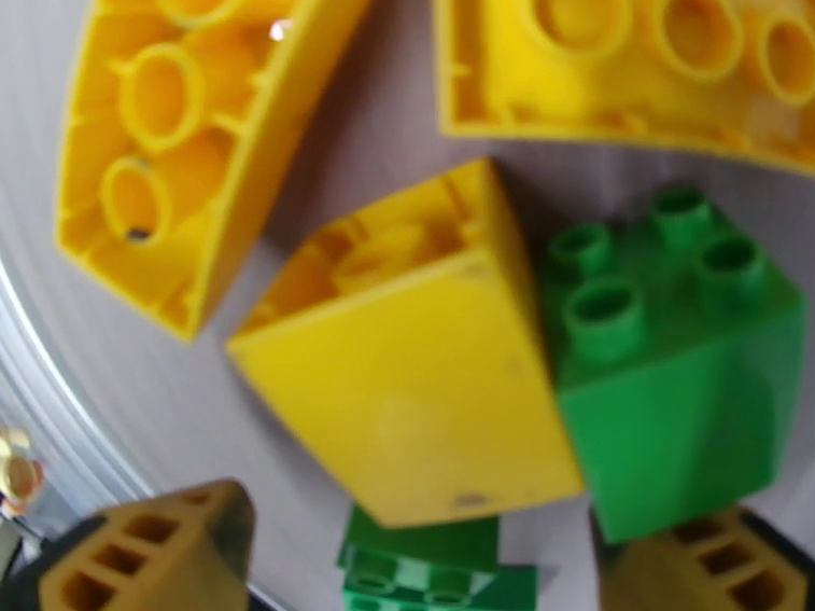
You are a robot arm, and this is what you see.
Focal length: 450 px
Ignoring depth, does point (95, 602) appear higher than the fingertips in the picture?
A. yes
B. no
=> B. no
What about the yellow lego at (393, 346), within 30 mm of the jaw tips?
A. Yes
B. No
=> B. No
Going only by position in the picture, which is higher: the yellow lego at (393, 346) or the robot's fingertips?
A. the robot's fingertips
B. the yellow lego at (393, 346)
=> B. the yellow lego at (393, 346)
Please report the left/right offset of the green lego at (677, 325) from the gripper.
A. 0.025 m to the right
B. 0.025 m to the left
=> A. 0.025 m to the right
